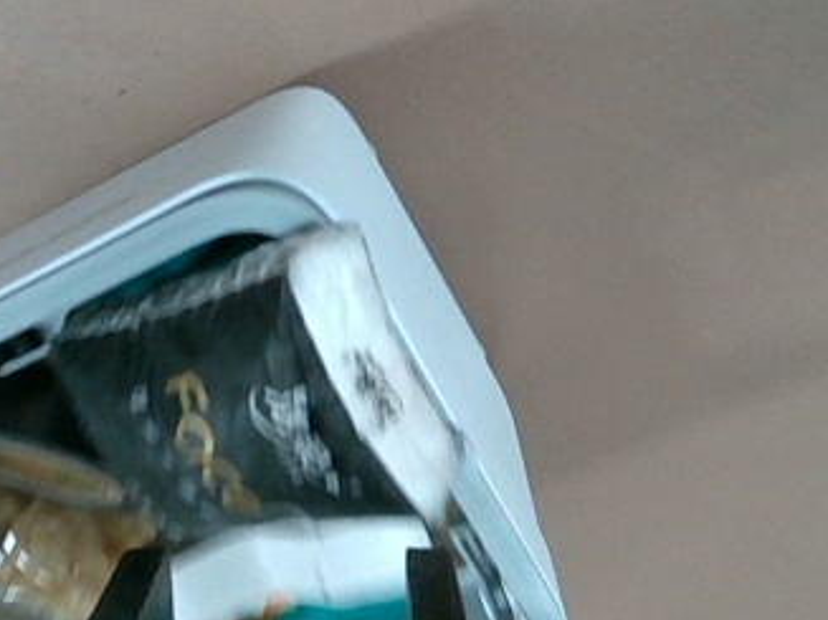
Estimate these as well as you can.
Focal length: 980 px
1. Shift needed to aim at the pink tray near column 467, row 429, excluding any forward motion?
Can't see any pink tray.
2. I need to point straight at the black wrapper near column 196, row 401. How much left/right, how much up/down?
Left 0.019 m, then up 0.026 m.
